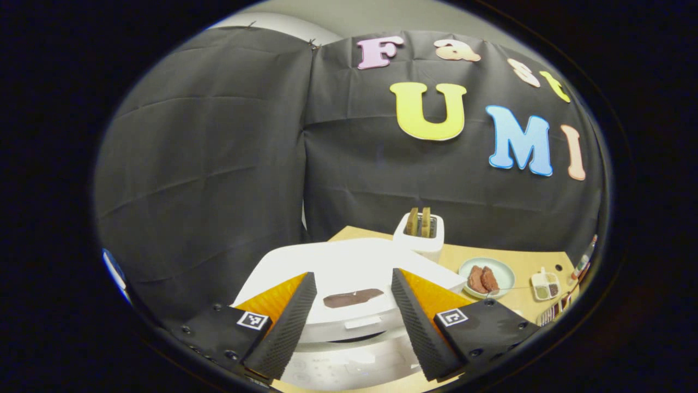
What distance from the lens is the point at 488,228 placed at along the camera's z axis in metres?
0.61

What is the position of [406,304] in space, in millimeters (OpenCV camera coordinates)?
(39, 83, 95)

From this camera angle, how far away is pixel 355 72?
734mm

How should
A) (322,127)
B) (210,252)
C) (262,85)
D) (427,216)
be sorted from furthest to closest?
(322,127), (262,85), (210,252), (427,216)

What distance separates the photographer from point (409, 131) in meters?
0.70

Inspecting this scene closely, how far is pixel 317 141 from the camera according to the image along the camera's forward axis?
94.6 centimetres

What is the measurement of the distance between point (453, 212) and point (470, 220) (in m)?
0.09

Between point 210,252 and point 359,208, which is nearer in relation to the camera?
point 210,252

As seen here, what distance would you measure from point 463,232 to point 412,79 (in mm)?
868

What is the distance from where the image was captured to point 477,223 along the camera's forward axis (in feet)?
2.08

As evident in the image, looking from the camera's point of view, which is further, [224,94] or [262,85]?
[262,85]

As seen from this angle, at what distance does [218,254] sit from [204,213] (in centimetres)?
22.3

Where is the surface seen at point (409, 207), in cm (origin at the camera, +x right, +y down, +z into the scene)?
(28.1, 4.6, 78.8)

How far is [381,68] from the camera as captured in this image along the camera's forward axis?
2.166ft

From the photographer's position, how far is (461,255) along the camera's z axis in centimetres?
56.3

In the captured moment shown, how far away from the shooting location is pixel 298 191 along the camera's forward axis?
96.0cm

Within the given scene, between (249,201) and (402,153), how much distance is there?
75.2 cm

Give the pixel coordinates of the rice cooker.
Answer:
[349,294]
